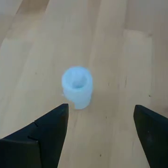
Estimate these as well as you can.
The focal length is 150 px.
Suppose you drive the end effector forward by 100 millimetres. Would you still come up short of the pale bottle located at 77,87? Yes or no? No
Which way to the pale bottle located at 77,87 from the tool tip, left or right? left
